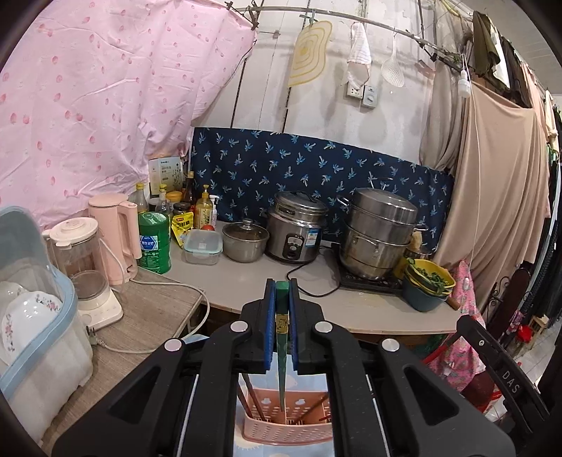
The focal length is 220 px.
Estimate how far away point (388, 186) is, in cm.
99.7
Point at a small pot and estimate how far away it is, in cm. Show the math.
Position in the image: (244, 240)
Edges: (222, 232), (264, 248)
Apparent span = √((264 − 222)² + (248 − 232)²) = 45 px
Real span ≈ 17.3 cm
Depth = focal length × real span / apparent span = 220 × 17.3 / 45 = 84.6 cm
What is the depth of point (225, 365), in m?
0.055
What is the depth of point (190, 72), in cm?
68.6
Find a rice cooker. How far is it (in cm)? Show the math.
Position in the image: (297, 216)
Edges: (268, 221), (321, 232)
Apparent span = √((321 − 268)² + (232 − 221)²) = 54 px
Real span ≈ 22.0 cm
Depth = focal length × real span / apparent span = 220 × 22.0 / 54 = 89.6 cm
